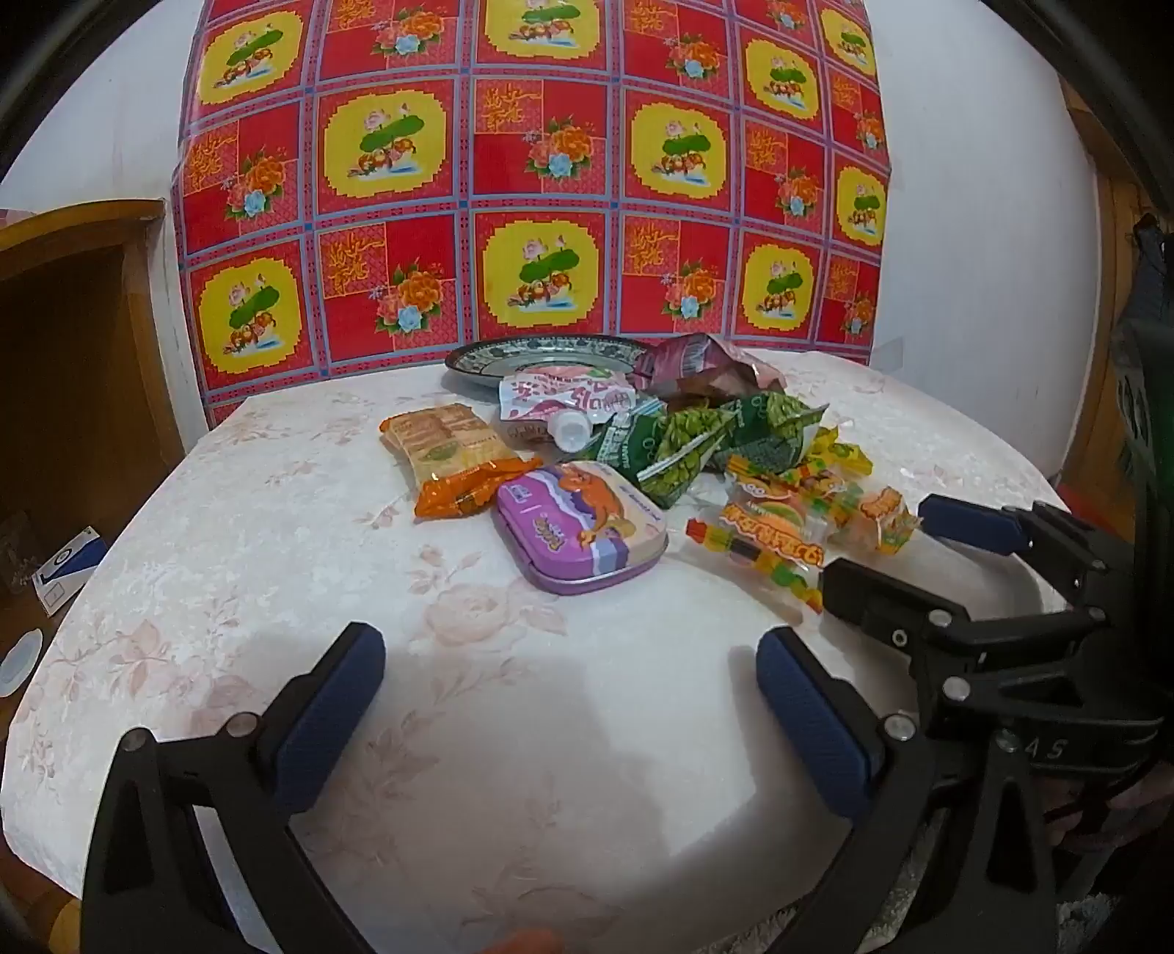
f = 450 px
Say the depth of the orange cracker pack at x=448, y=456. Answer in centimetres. ~17.3 centimetres
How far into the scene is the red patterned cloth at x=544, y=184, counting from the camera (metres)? ~0.347 metres
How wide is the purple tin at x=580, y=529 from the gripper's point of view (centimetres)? ~5.1 centimetres
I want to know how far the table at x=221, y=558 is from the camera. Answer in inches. ~5.7 inches
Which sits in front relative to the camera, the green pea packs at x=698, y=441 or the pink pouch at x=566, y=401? the green pea packs
